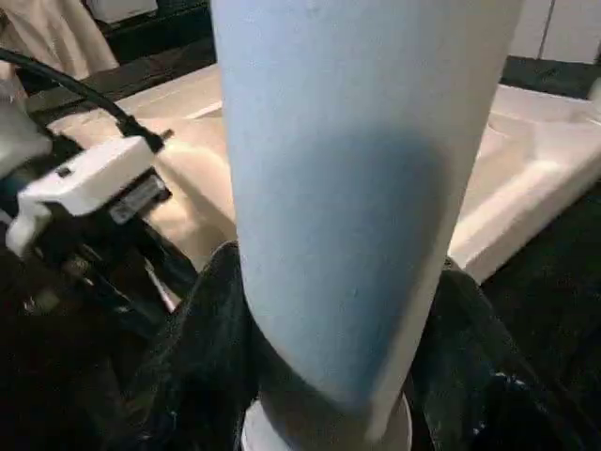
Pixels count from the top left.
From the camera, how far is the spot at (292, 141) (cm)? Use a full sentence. From the lens, the spot at (292, 141) is about 4.9 cm away.
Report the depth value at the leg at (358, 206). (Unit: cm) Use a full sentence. The leg at (358, 206) appears at a camera distance of 5.2 cm.
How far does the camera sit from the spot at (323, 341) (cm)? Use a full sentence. The depth of the spot at (323, 341) is 6.6 cm.
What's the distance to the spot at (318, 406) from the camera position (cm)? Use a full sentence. From where the picture was taken, the spot at (318, 406) is about 7.5 cm away.
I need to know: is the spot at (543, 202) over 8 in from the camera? Yes.
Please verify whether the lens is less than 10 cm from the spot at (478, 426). Yes.
